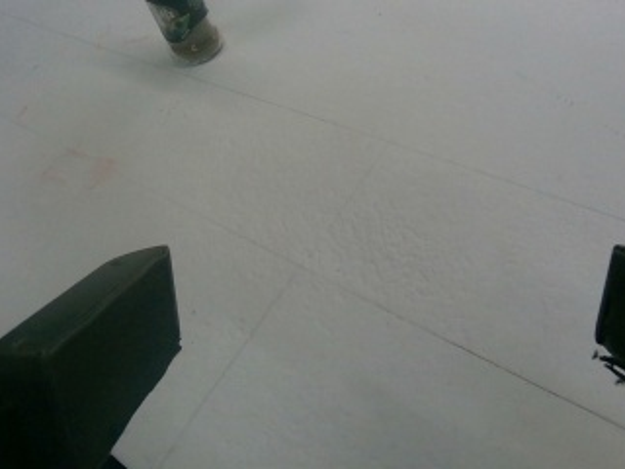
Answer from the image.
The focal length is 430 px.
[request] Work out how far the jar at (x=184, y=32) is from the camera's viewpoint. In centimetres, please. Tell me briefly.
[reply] The jar at (x=184, y=32) sits 30.8 cm from the camera.
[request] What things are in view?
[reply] Two dark gripper fingers, a small glass-like container, and a pale lined surface.
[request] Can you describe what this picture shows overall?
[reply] A pale, whitish surface marked with thin straight lines fills most of the view, with a faint reddish smudge toward the left. Two dark gripper fingers show at the lower left and right edges, with nothing held between them. Near the top, a small glass-like container with a dark green part is partly cut off by the edge of the photo.
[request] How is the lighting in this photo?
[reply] The lighting is dim and soft, giving the pale surface a greyish look.
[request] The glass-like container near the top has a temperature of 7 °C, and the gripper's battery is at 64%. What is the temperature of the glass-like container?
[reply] The glass-like container's temperature is 7 °C.
